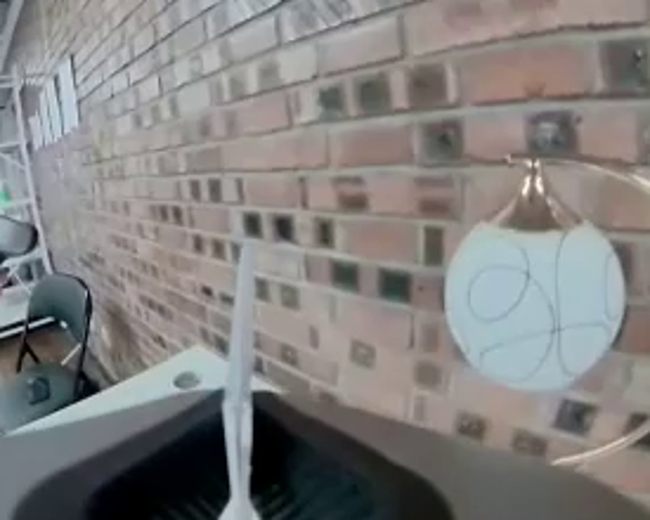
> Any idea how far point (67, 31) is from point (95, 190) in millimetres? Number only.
657
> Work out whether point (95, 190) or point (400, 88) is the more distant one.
point (95, 190)
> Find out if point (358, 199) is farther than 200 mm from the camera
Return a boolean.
true
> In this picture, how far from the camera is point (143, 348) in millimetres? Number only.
1192
